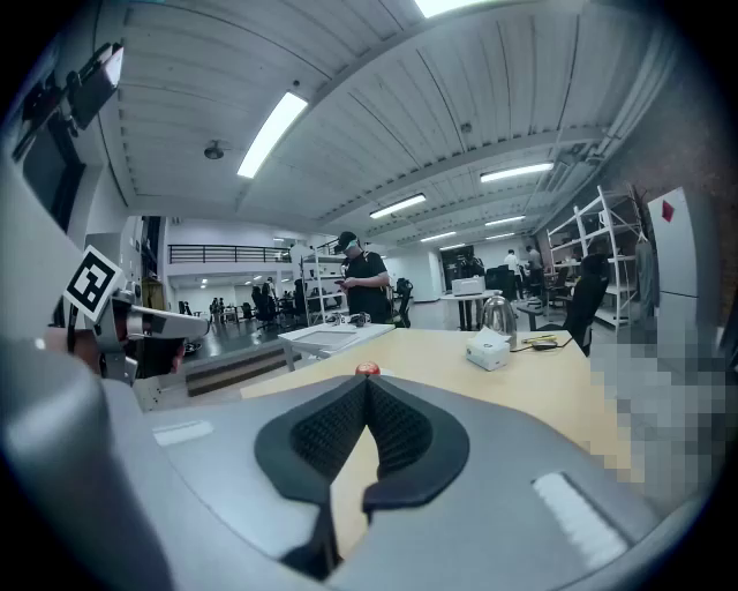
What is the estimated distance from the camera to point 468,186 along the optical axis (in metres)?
3.028

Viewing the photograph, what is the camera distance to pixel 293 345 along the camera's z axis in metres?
1.046

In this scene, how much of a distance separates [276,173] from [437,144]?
2.336 metres

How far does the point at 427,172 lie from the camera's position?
240.3 cm

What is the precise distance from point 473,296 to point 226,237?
6.224m

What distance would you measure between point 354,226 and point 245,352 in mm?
4084

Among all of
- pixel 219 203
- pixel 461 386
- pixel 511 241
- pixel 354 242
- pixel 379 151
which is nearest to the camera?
pixel 461 386

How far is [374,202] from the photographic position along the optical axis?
10.679 ft

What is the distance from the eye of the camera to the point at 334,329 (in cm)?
137.5

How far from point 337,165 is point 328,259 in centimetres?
195.0

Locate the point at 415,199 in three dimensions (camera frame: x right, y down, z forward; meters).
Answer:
(0.787, -1.597, 2.826)

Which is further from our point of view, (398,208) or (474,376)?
(398,208)

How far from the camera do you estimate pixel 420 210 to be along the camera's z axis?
13.788 feet

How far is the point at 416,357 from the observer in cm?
68.8

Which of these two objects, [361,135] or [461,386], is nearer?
[461,386]

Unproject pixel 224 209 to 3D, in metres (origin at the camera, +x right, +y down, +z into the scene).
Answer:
(-2.668, -1.464, 2.465)

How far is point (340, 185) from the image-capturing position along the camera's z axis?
9.043 ft

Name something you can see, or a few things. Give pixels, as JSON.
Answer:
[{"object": "apple", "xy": [367, 371]}]
